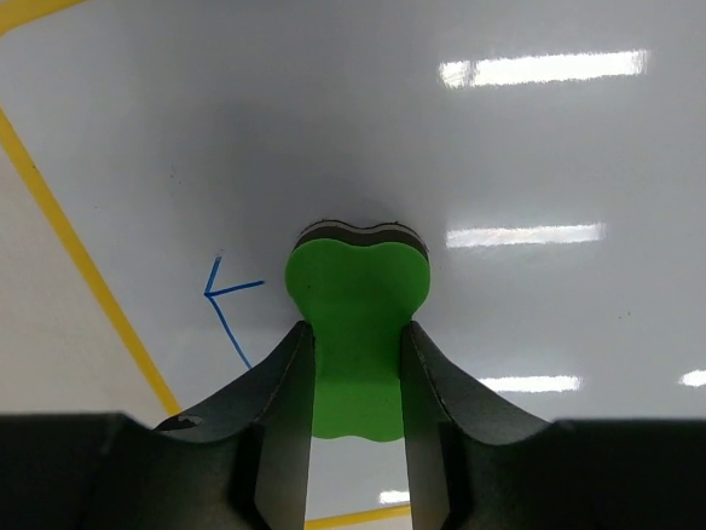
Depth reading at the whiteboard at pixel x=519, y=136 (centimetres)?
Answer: 12.7 centimeters
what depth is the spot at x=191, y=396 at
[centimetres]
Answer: 17.7 centimeters
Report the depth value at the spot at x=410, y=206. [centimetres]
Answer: 13.8 centimeters
